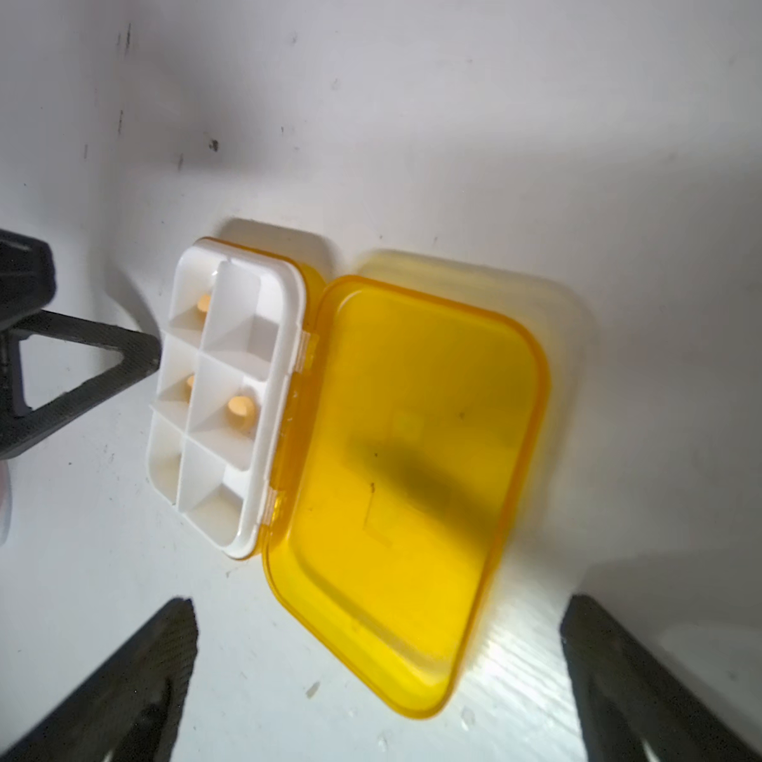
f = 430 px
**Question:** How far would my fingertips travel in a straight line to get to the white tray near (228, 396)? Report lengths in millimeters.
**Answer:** 89 millimeters

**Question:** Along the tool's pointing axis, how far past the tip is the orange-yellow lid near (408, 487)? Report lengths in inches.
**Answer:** 1.3 inches

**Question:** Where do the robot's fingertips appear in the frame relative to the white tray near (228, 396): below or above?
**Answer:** below

